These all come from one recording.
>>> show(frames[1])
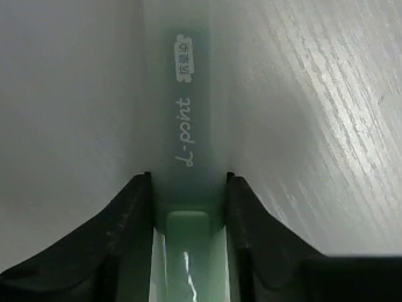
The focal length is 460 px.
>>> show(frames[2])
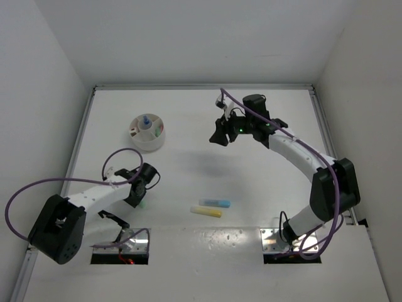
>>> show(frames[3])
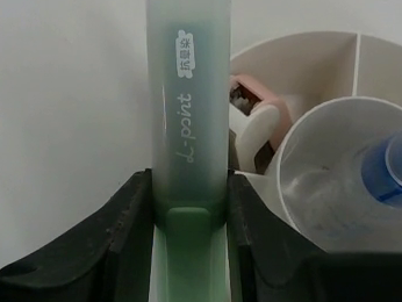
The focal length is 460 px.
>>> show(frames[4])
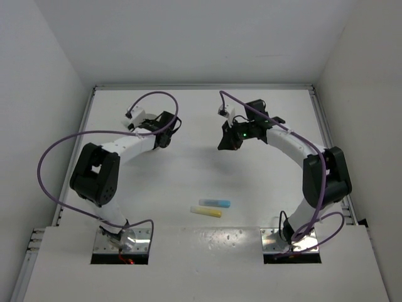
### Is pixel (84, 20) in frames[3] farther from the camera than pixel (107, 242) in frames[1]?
yes

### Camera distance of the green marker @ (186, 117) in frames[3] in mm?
about 128mm

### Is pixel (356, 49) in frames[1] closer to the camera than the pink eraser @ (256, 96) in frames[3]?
yes

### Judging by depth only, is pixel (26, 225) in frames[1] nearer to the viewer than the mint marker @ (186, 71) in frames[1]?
no

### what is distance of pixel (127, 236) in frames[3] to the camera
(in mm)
about 96mm

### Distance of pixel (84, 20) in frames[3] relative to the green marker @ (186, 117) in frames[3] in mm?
about 215mm

